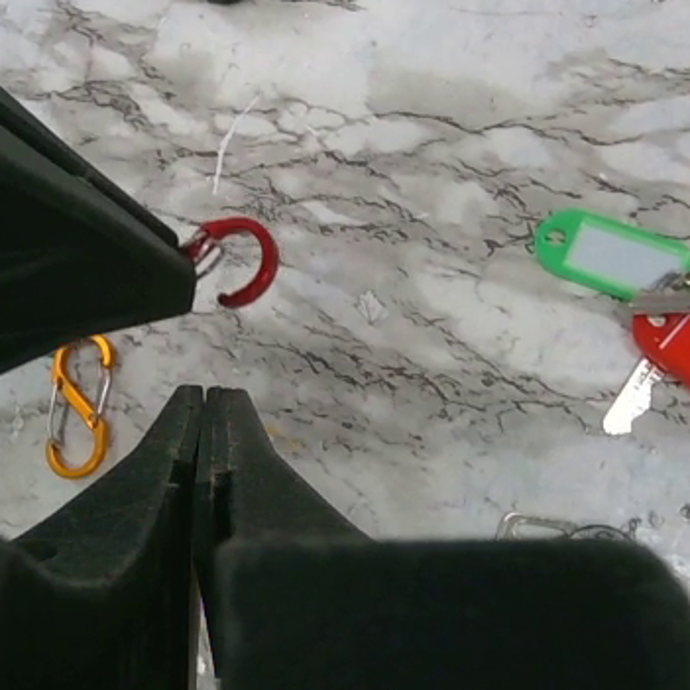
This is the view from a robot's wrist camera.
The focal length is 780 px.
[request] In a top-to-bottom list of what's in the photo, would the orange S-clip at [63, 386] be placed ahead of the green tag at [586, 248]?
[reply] No.
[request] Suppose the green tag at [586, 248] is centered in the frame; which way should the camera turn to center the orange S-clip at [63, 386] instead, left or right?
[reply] Left.
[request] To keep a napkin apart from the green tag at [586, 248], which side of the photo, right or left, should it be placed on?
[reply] Left.
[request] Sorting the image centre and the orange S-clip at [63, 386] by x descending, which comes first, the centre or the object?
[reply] The centre.
